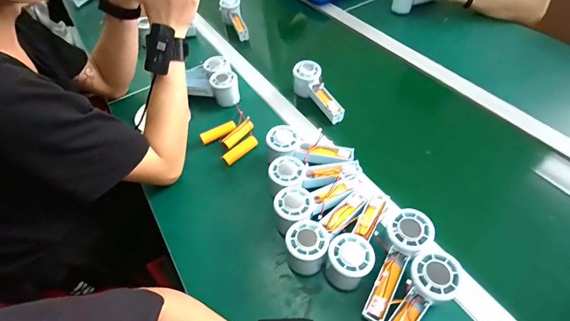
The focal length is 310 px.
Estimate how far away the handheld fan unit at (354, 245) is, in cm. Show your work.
Edges: (371, 196), (351, 291)
True span ≈ 13.8 cm
Span in pixels = √((371 − 351)² + (291 − 196)²) = 97 px
Depth = focal length × true span ÷ span in pixels = 310 × 13.8 ÷ 97 = 44.1 cm
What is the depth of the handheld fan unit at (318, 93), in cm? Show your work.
Edges: (299, 61), (334, 124)
True span ≈ 15.2 cm
Span in pixels = √((334 − 299)² + (124 − 61)²) = 72 px
Depth = focal length × true span ÷ span in pixels = 310 × 15.2 ÷ 72 = 65.4 cm
